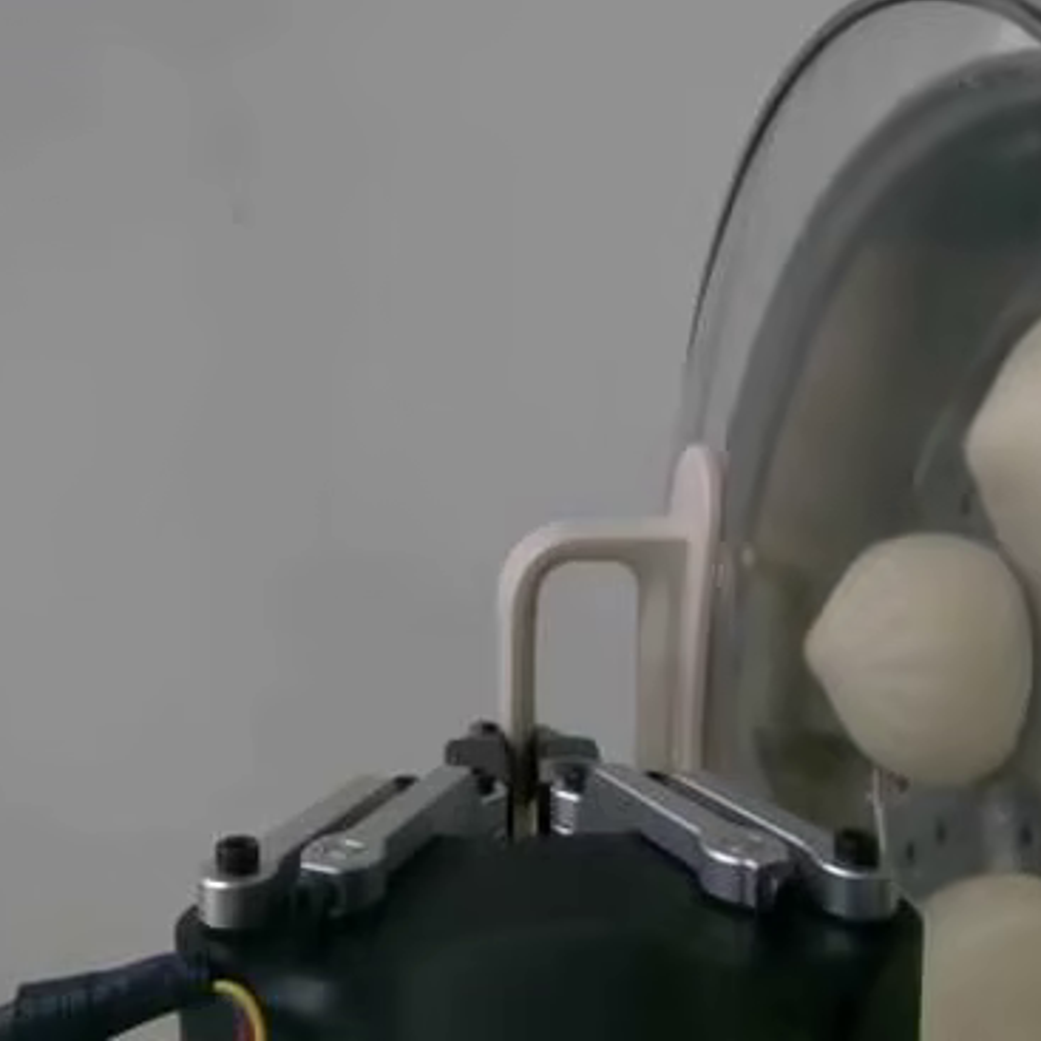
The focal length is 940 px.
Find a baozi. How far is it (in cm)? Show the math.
Location: (917, 639)
Endpoints: (919, 534), (919, 781)
Apparent span = 781 - 534 = 247 px
True span ≈ 7.5 cm
Depth = focal length × true span / apparent span = 940 × 7.5 / 247 = 28.5 cm
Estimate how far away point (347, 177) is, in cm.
51.0
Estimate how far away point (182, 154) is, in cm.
50.7
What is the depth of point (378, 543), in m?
0.55
